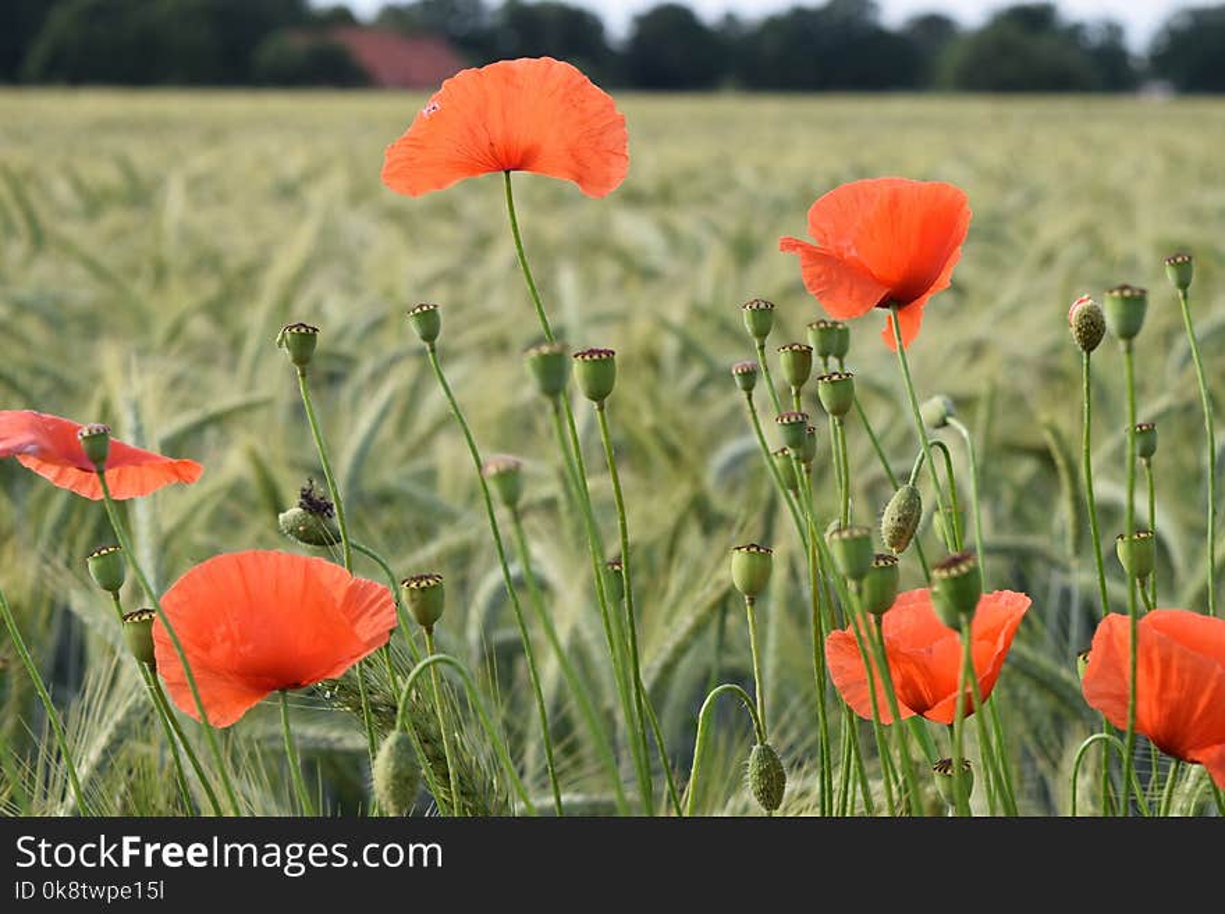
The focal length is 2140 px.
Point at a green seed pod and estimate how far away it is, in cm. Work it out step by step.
Pixel: (396, 774)
Edges: (396, 731), (397, 815)
Size in the image = √((397 − 396)² + (815 − 731)²) = 84 px
Physical size ≈ 2.1 cm
Distance = focal length × physical size / size in the image = 2140 × 2.1 / 84 = 53.5 cm
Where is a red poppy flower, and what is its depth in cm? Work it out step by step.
Pixel: (511, 130)
Edges: (389, 146), (622, 118)
Size in the image = √((622 − 389)² + (146 − 118)²) = 235 px
Physical size ≈ 6.9 cm
Distance = focal length × physical size / size in the image = 2140 × 6.9 / 235 = 62.8 cm
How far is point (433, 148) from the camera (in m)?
0.632
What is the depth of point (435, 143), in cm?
63.1
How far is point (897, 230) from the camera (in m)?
0.614
